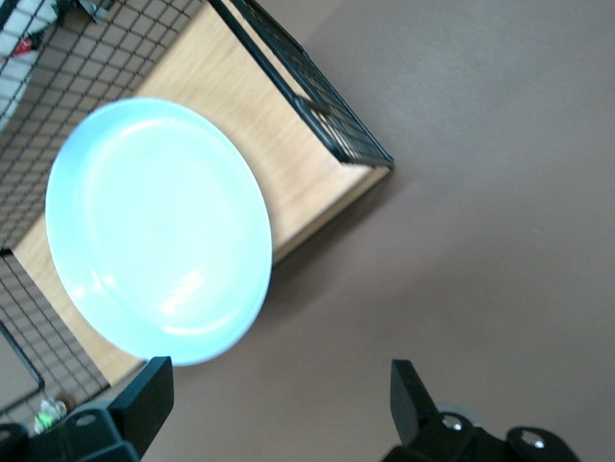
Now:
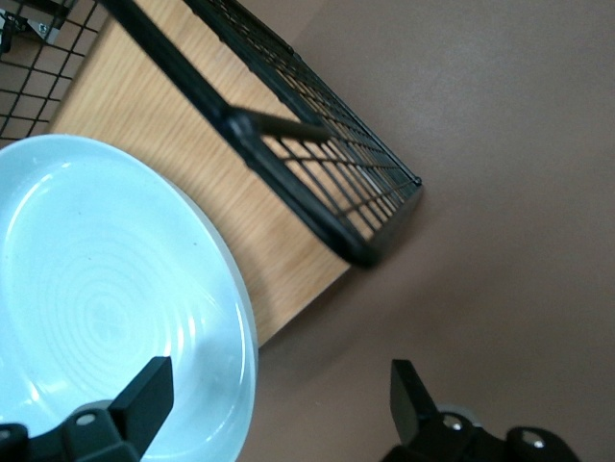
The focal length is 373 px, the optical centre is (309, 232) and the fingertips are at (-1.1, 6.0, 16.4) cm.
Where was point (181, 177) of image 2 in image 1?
[229, 134]
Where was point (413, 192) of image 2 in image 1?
[385, 166]
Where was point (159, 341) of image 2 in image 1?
[201, 245]
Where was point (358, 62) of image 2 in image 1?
[353, 63]
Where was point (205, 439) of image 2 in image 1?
[220, 321]
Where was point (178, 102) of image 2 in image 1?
[230, 84]
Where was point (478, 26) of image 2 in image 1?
[443, 46]
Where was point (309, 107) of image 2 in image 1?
[319, 94]
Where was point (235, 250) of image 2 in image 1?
[261, 185]
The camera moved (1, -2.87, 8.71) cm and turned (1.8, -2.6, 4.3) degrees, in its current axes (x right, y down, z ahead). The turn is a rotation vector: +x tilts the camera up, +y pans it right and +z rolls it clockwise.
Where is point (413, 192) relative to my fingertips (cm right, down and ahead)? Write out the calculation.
In image 1: (385, 166)
Lens distortion: small
With the camera's turn undone = (385, 166) rotated by (-1.8, 2.6, -4.3) degrees = (398, 171)
Disparity in y = 171 - 192 = -21 px
Pixels from centre = 171 - 232 = -61 px
Depth = (focal length * move down - pixels from centre * move ahead) / disparity = (373 * (-2.87) - (-61) * 8.71) / (-21) = (-1070.51 - (-531.31)) / (-21) = -539.2 / (-21) = 25.7 cm
Right of the camera = (x - centre x) * depth / focal length = (413 - 309) * 25.7 / 373 = 7.2 cm
Down from the camera = (y - centre y) * depth / focal length = (192 - 232) * 25.7 / 373 = -2.8 cm
Offset = (right, down, depth) - fingertips = (7.2, -2.8, 25.7) - (-1.1, 6.0, 16.4) = (8.3, -8.8, 9.3) cm
Between the fingers? no
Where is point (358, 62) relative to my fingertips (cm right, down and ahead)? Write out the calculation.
In image 1: (353, 63)
Lens distortion: small
With the camera's turn undone = (353, 63) rotated by (-1.8, 2.6, -4.3) degrees = (357, 73)
Disparity in y = 73 - 62 = 11 px
Pixels from centre = 73 - 232 = -159 px
Depth = (focal length * move down - pixels from centre * move ahead) / disparity = (373 * (-2.87) - (-159) * 8.71) / 11 = (-1070.51 - (-1384.89)) / 11 = 314.38 / 11 = 28.6 cm
Right of the camera = (x - centre x) * depth / focal length = (358 - 309) * 28.6 / 373 = 3.8 cm
Down from the camera = (y - centre y) * depth / focal length = (62 - 232) * 28.6 / 373 = -13.0 cm
Offset = (right, down, depth) - fingertips = (3.8, -13.0, 28.6) - (-1.1, 6.0, 16.4) = (4.9, -19.0, 12.2) cm
Between the fingers? no
